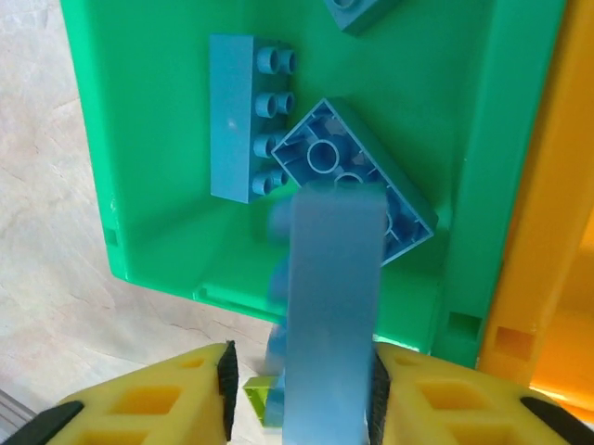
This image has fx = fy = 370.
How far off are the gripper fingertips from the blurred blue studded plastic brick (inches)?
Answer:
roughly 1.0 inches
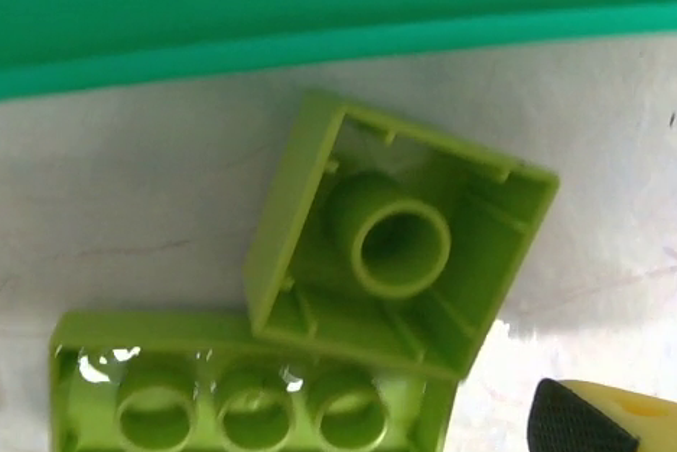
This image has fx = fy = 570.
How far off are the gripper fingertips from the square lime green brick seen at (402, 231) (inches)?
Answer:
roughly 1.5 inches
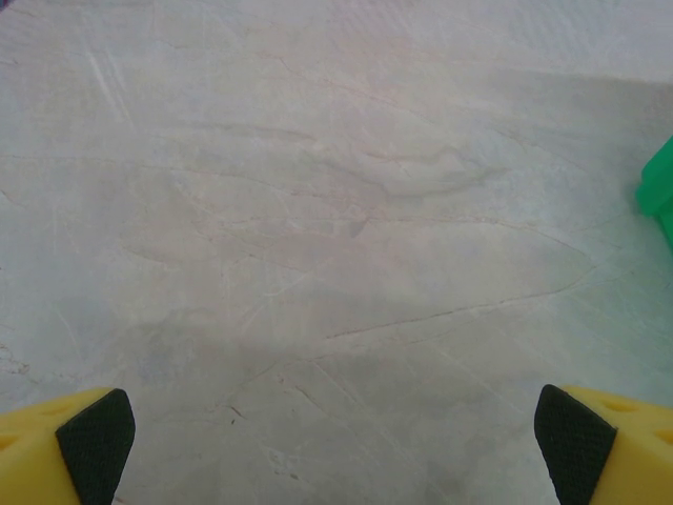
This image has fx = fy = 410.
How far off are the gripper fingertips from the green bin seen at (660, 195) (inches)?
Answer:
roughly 7.0 inches
